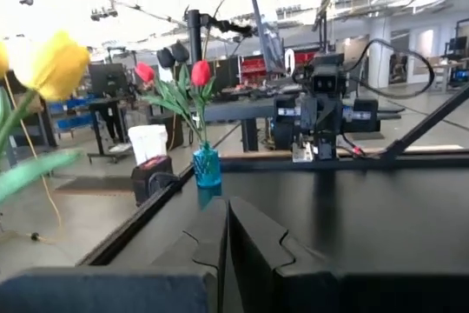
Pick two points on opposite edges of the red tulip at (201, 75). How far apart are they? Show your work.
Physical size: about 4.3 cm
Opposite edges: (201, 61), (201, 85)
Size in pixels = 85 - 61 = 24 px
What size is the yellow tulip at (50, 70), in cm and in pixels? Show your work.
Physical size: about 4.1 cm
Opposite edges: (35, 90), (73, 41)
Size in pixels = sqrt((73 - 35)^2 + (90 - 41)^2) = 62 px
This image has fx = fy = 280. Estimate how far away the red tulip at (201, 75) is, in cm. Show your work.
Depth = focal length * physical size / size in pixels = 280 * 4.3 / 24 = 50.2 cm
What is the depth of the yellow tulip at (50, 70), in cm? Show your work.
Depth = focal length * physical size / size in pixels = 280 * 4.1 / 62 = 18.5 cm
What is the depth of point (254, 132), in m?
2.413
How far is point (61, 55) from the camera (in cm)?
18.3
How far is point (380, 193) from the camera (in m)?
0.541
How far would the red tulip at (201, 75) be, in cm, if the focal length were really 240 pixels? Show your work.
Depth = focal length * physical size / size in pixels = 240 * 4.3 / 24 = 43.0 cm
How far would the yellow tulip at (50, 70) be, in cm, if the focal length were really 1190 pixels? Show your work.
Depth = focal length * physical size / size in pixels = 1190 * 4.1 / 62 = 78.7 cm
